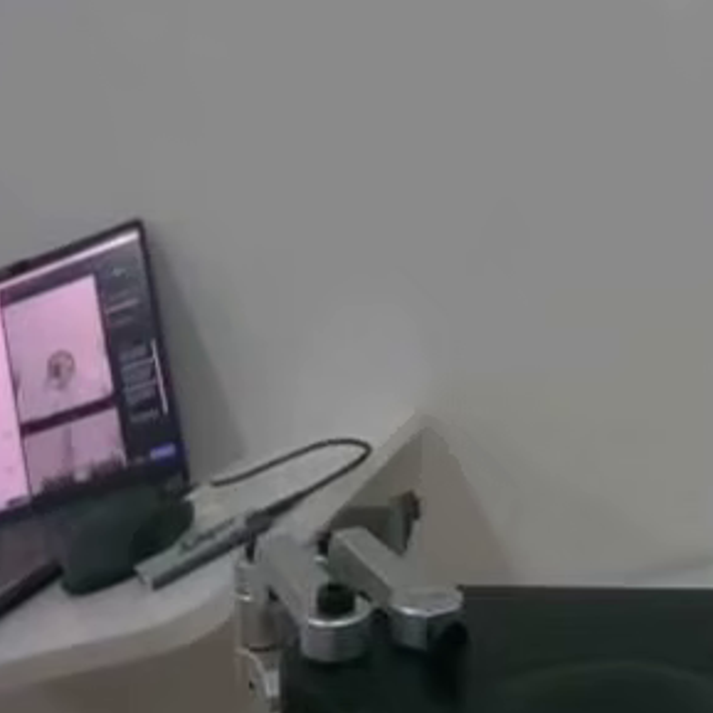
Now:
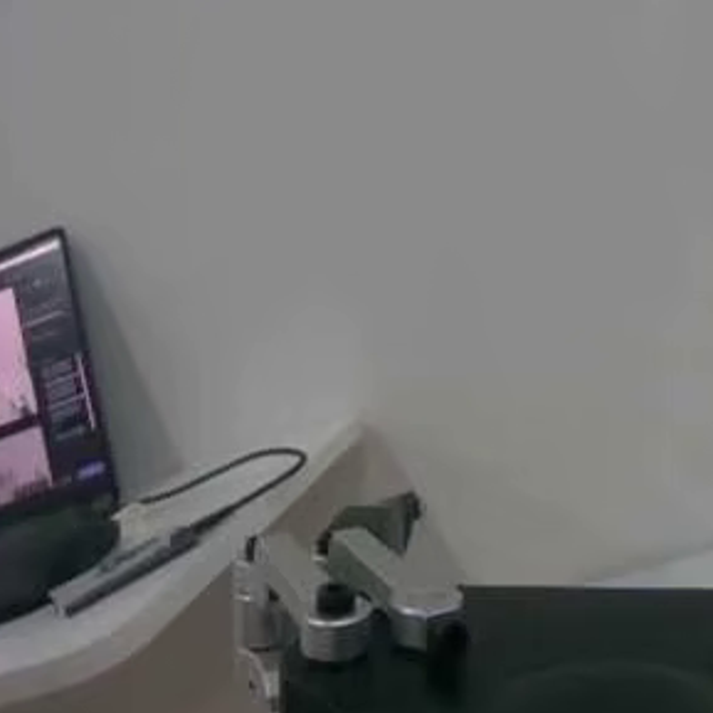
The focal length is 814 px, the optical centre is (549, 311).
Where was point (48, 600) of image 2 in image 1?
[133, 573]
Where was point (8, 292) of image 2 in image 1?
[89, 279]
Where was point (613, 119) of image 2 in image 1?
[675, 128]
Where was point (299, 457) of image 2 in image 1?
[364, 448]
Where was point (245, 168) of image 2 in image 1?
[316, 168]
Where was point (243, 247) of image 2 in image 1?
[311, 243]
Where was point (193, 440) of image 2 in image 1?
[262, 427]
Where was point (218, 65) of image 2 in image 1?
[293, 67]
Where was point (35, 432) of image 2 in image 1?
[112, 414]
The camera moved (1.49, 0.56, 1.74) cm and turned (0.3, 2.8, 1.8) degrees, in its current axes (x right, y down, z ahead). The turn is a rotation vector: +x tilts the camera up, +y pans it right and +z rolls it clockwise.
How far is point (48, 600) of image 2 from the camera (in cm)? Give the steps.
In image 1: (133, 573)
Lens distortion: small
Corrected for the turn = (133, 573) rotated by (-0.3, -2.8, -1.8) degrees = (90, 599)
Disparity in x = 90 − 48 = 42 px
Pixels from centre = 90 − 549 = -459 px
Depth = (focal length × move right − pixels from centre × move ahead) ÷ disparity = (814 × 1.49 − (-459) × 1.74) ÷ 42 = (1212.86 − (-798.66)) ÷ 42 = 2011.52 ÷ 42 = 47.9 cm
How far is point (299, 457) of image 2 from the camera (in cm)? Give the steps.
In image 1: (364, 448)
Lens distortion: small
Corrected for the turn = (364, 448) rotated by (-0.3, -2.8, -1.8) degrees = (326, 461)
Disparity in x = 326 − 299 = 27 px
Pixels from centre = 326 − 549 = -223 px
Depth = (focal length × move right − pixels from centre × move ahead) ÷ disparity = (814 × 1.49 − (-223) × 1.74) ÷ 27 = (1212.86 − (-388.02)) ÷ 27 = 1600.88 ÷ 27 = 59.3 cm
